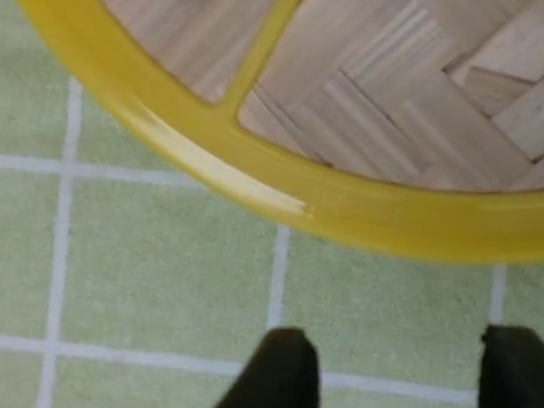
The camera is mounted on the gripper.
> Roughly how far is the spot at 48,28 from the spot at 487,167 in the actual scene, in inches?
Estimated: 3.5 in.
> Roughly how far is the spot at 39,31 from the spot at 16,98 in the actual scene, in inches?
Estimated: 0.9 in.
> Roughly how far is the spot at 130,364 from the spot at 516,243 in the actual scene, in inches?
Estimated: 3.4 in.
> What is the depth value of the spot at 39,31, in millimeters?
That's 204 mm.
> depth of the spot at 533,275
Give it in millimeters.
The spot at 533,275 sits about 212 mm away.
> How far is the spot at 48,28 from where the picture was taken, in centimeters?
The camera is 20.4 cm from the spot at 48,28.
